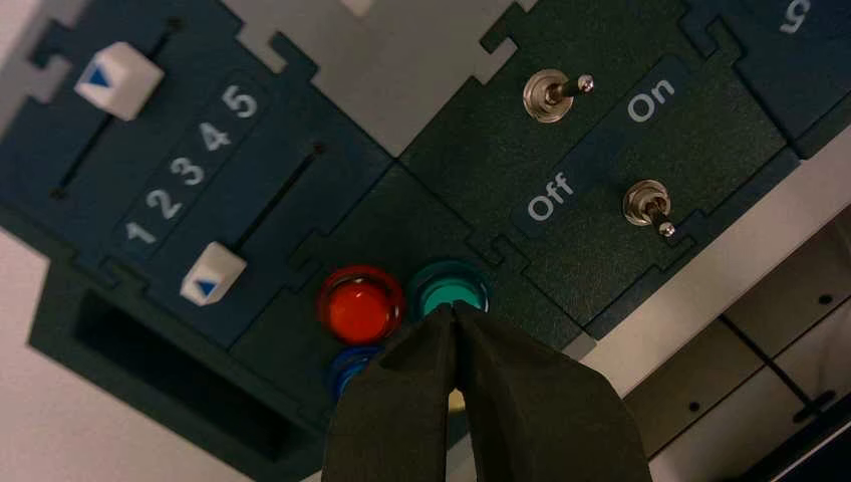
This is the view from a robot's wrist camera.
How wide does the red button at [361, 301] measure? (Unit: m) 0.031 m
